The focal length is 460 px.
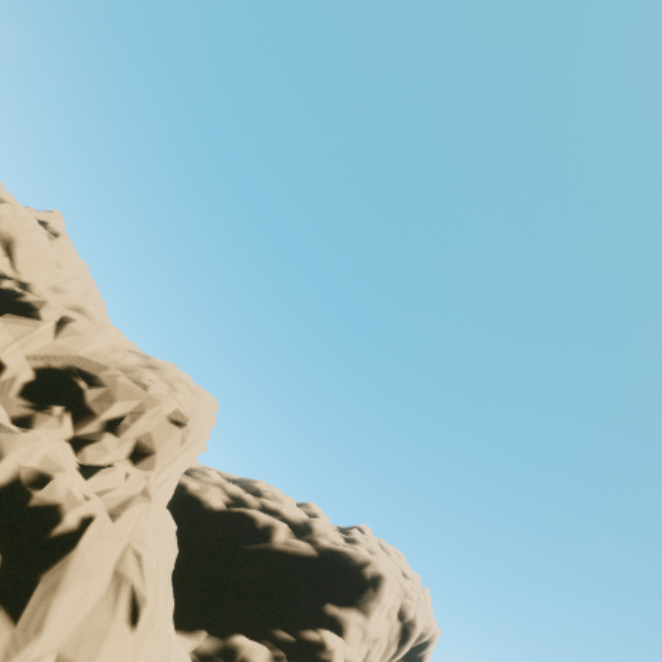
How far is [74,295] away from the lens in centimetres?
2398

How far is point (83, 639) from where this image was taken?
919 centimetres

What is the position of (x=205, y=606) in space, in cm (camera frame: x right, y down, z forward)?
(-660, 1457, 2383)

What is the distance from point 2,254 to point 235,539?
1949 centimetres

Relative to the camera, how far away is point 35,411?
16.2 m

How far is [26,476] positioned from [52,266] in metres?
18.9

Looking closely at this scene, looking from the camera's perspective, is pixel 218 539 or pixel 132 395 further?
pixel 218 539

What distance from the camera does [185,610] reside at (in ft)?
74.6

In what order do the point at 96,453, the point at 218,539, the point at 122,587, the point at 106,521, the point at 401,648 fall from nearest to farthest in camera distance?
1. the point at 122,587
2. the point at 106,521
3. the point at 96,453
4. the point at 218,539
5. the point at 401,648

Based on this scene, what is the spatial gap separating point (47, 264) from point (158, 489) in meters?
15.7

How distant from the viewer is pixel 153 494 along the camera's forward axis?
50.6 feet

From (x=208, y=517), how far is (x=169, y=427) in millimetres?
11531

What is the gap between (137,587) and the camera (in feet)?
36.0

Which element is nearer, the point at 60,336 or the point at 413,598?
the point at 60,336

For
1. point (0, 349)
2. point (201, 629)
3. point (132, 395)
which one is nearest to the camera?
point (0, 349)

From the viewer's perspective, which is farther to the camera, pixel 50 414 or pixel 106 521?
pixel 50 414

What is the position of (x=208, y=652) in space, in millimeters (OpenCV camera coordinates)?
(-5845, 15415, 21415)

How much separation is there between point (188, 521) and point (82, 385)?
1344cm

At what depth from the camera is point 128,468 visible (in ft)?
52.5

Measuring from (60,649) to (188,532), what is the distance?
19.8 m

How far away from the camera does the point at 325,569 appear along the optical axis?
27987mm

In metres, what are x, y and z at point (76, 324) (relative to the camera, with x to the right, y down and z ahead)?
(-11.08, -0.19, 21.03)

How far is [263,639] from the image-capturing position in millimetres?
23675
